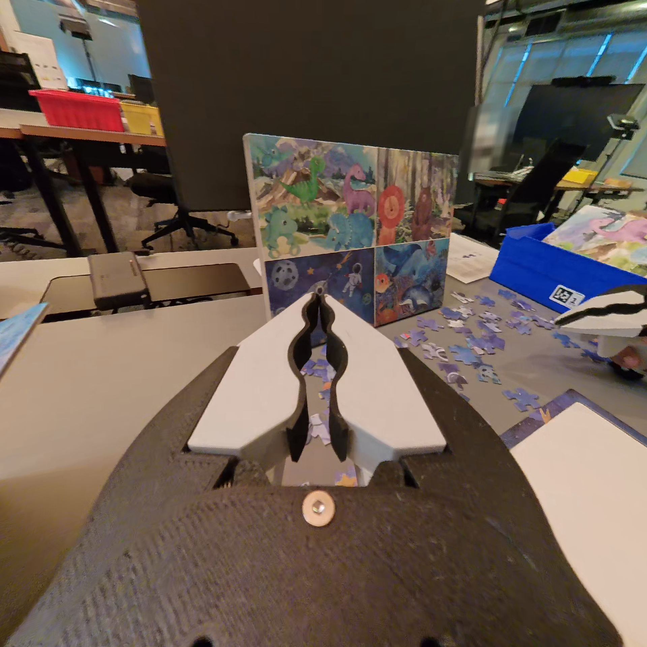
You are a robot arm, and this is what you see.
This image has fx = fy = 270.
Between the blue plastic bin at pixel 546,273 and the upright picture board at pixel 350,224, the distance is 408mm.
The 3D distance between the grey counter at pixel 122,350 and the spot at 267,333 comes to 276mm.
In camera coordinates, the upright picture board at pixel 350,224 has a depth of 318mm.
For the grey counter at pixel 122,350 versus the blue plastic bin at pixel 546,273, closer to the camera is the grey counter.
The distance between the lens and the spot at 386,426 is 69mm.
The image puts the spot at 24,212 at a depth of 2244mm.
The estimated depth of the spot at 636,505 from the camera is 229mm.
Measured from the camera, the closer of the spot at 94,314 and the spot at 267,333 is the spot at 267,333.
